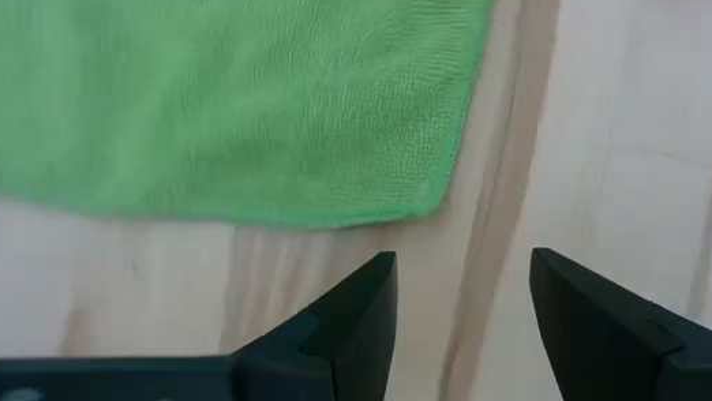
the green towel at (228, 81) from fingertips, gripper axes: 8.2 cm to the left, 3.9 cm up and 7.0 cm forward
